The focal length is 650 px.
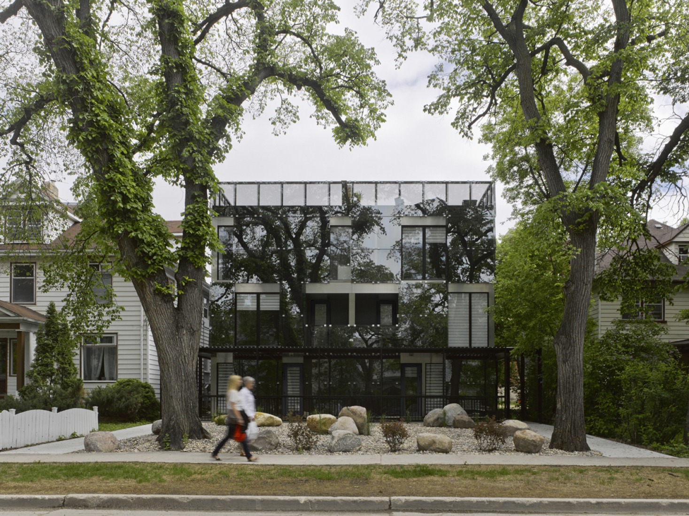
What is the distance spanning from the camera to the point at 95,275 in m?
19.6

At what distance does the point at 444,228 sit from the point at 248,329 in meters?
8.81

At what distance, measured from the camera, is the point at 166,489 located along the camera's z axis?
940cm

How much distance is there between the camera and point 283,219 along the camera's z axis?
1041 inches

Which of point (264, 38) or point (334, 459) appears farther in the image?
point (264, 38)

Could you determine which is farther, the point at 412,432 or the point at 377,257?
the point at 377,257

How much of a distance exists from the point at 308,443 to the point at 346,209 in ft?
44.3

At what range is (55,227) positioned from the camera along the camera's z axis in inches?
805

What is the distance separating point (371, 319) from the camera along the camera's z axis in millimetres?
27641

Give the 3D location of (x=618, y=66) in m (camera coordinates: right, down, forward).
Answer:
(6.43, -4.50, 15.30)

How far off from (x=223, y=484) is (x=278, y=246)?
674 inches

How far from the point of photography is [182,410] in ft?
49.7

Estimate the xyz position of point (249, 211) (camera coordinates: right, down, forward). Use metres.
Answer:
(-3.86, -1.88, 26.59)

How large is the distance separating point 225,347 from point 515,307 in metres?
10.9

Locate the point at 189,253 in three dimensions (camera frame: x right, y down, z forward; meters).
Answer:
(-3.65, -0.12, 15.39)

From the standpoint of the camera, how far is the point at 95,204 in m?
18.2

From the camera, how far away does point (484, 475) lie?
34.7 feet

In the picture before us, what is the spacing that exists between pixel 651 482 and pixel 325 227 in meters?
17.9

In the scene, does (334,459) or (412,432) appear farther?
(412,432)

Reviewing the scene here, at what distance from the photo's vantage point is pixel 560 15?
16078 mm

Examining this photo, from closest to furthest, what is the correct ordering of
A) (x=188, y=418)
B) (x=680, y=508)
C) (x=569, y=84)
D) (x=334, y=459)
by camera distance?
(x=680, y=508) < (x=334, y=459) < (x=188, y=418) < (x=569, y=84)

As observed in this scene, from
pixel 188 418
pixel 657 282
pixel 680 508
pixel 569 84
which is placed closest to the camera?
pixel 680 508

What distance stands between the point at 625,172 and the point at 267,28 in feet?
32.1
